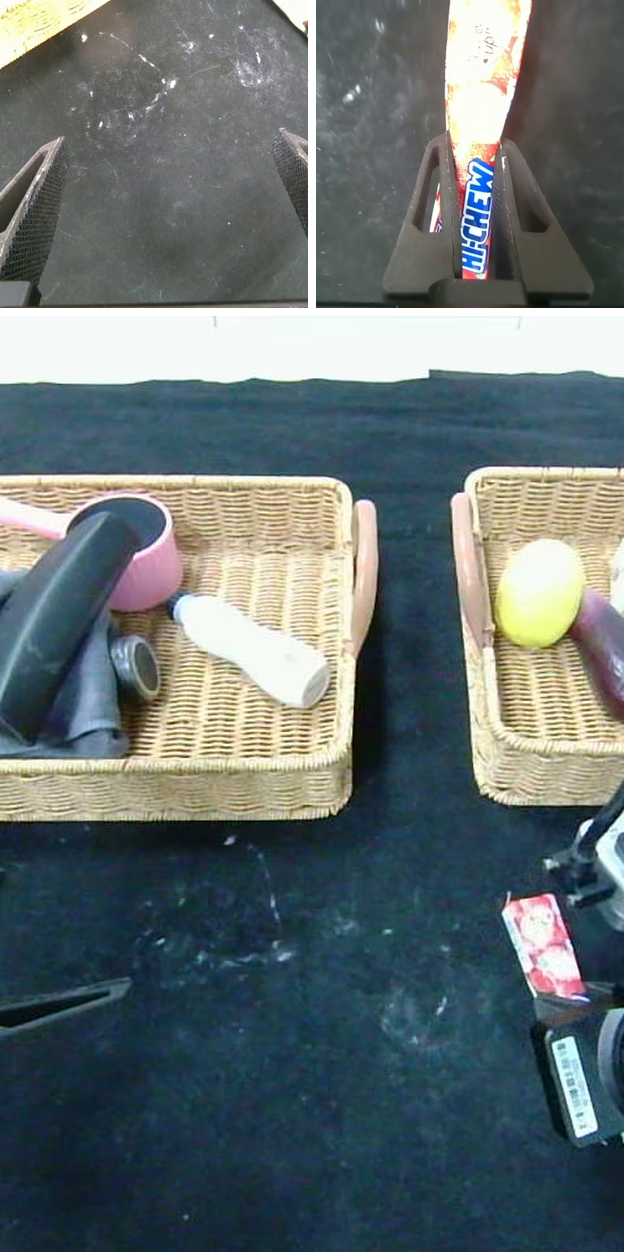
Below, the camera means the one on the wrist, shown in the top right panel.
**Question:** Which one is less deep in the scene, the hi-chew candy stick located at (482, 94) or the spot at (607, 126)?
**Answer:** The hi-chew candy stick located at (482, 94), I think.

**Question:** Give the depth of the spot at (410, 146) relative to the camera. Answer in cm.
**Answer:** 14.2 centimeters or so.

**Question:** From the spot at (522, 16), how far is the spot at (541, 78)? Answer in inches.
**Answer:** approx 1.5 inches

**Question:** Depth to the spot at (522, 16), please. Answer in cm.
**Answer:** Its depth is about 10.3 centimeters.

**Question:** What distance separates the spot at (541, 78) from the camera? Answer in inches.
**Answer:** Roughly 5.4 inches.

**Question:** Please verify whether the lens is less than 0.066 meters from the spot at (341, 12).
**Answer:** No

